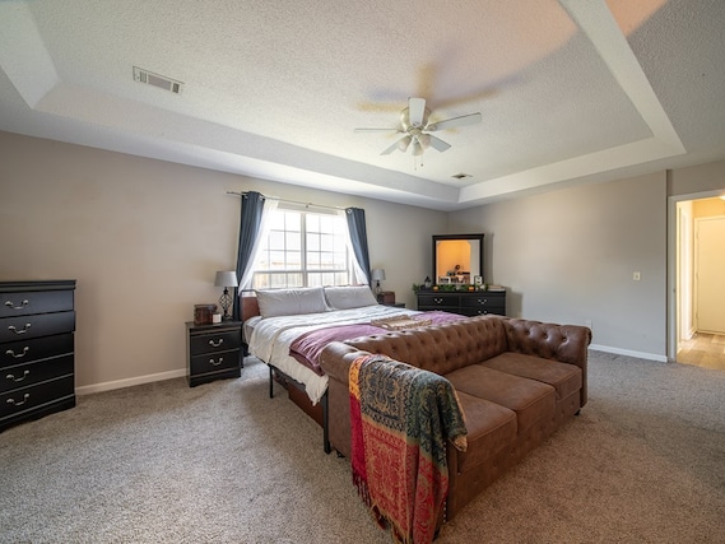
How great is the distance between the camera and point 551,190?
4882mm

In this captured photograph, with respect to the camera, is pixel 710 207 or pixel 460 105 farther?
pixel 710 207

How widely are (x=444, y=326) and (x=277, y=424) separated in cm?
166

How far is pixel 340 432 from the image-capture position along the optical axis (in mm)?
1974

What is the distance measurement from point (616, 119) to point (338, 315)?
12.0 feet

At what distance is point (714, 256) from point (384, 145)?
6258 mm

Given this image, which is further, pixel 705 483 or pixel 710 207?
pixel 710 207

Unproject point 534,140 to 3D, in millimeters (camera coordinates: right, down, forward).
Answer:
(2028, -1545, 3473)

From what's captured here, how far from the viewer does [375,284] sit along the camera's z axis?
5.45 metres

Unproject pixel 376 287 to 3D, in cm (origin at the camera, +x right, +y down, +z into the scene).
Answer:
(26, 28, 547)

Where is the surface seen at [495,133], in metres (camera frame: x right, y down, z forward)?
(1.47, -1.54, 3.27)

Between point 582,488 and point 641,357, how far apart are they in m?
3.48

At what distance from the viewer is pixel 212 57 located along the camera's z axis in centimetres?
211

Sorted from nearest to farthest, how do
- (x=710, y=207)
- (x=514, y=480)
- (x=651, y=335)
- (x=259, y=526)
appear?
(x=259, y=526), (x=514, y=480), (x=651, y=335), (x=710, y=207)

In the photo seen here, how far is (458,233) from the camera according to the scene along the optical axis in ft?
21.2

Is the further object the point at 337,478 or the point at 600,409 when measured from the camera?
the point at 600,409

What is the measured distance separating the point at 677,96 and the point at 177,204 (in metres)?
4.92

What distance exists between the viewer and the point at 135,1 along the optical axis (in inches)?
66.4

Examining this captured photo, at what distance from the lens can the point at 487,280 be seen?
598 cm

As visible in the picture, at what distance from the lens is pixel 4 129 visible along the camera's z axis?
279 cm

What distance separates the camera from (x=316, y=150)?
3.86 meters

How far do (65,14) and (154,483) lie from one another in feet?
9.41

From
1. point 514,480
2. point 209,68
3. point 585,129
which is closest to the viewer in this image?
point 514,480
